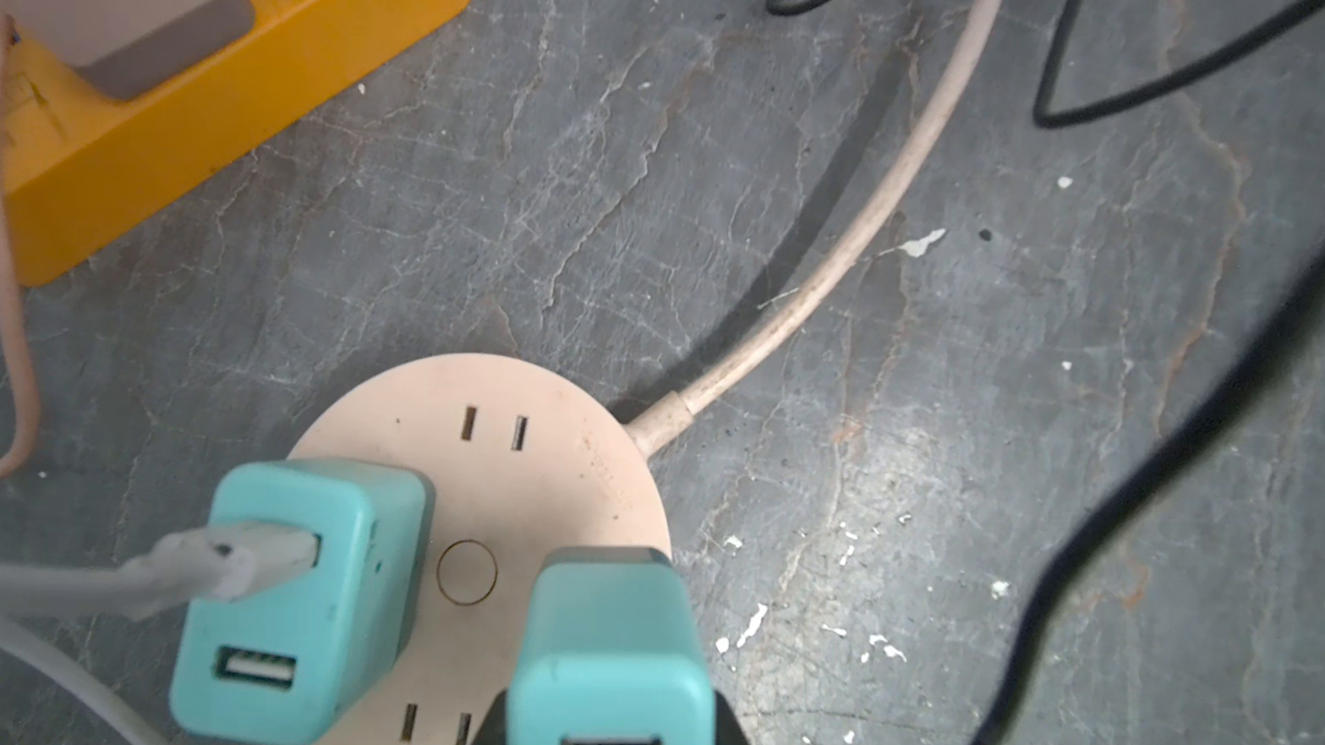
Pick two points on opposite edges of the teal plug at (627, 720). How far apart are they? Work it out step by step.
True size ≈ 2.5 cm
Edges: (508, 720), (714, 720)
Size in the image = 714 - 508 = 206 px
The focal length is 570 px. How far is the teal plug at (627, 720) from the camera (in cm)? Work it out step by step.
Distance = focal length · true size / size in the image = 570 · 2.5 / 206 = 6.9 cm
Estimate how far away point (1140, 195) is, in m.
0.190
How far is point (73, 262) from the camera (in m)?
0.162
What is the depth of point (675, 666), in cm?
6.8
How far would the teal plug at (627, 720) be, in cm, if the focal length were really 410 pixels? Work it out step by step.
Distance = focal length · true size / size in the image = 410 · 2.5 / 206 = 5.0 cm
